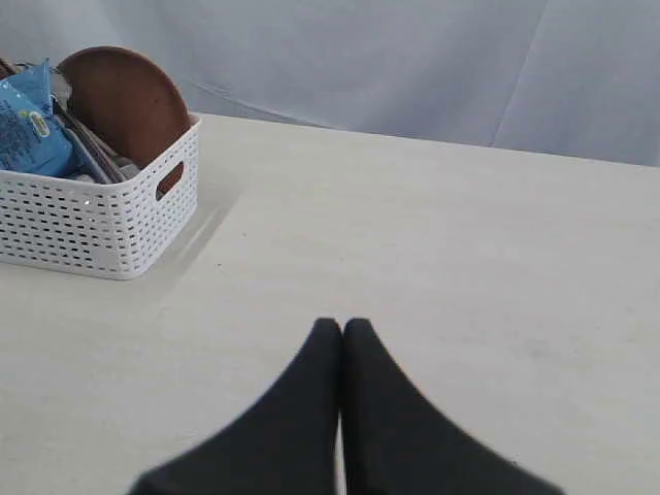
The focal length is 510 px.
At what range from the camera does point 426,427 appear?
0.072 meters

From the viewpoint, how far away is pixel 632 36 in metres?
0.698

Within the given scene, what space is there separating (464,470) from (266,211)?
0.435 metres

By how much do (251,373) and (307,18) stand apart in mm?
553

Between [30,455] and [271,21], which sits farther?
[271,21]

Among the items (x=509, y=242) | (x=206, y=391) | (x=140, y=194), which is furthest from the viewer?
(x=509, y=242)

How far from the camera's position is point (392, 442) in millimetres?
67

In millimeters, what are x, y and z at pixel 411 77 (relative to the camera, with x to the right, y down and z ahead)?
(124, -223, 761)

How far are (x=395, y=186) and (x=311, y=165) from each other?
9.8 centimetres

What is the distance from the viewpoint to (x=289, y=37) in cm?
73.4

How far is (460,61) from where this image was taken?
2.430 feet

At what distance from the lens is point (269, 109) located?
802 millimetres

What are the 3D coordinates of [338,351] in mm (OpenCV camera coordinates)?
(2, 24, 98)

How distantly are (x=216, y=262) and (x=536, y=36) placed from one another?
1.841 ft

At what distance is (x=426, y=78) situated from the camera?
2.498ft

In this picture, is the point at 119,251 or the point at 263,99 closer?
the point at 119,251

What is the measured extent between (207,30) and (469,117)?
41.6 centimetres

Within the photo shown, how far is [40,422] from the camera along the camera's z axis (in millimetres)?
287

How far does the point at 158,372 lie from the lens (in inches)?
12.65

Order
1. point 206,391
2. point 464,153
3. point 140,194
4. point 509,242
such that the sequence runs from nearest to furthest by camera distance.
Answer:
point 206,391, point 140,194, point 509,242, point 464,153

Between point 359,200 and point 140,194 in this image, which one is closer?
point 140,194

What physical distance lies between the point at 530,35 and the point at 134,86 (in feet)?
1.782

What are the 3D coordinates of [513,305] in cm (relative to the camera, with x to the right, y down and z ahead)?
(14.2, 6.0, 39.3)
